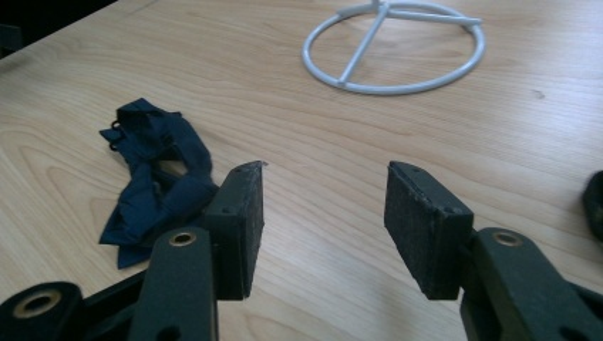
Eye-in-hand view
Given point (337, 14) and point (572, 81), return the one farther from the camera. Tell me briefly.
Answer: Point (337, 14) is further.
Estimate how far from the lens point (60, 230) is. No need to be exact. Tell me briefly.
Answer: Looks like 7 inches.
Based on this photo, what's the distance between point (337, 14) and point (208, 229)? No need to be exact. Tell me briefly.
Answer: Around 11 inches.
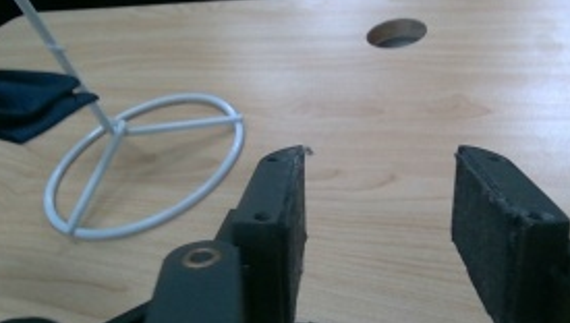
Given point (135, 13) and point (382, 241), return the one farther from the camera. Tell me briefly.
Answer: Point (135, 13) is further.
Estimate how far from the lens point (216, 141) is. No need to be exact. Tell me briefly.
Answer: Looks like 12 inches.
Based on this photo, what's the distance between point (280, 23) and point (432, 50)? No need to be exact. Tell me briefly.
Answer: Around 6 inches.
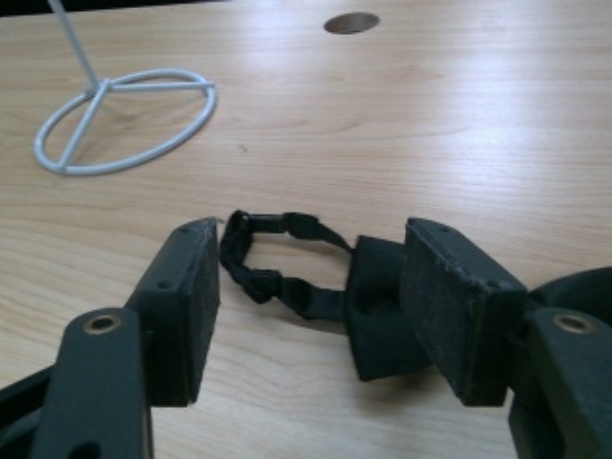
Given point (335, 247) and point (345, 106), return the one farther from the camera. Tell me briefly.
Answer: Point (345, 106) is further.
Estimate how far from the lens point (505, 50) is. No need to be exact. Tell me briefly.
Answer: Looks like 12 inches.
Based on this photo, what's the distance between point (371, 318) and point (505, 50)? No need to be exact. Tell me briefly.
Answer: Around 10 inches.
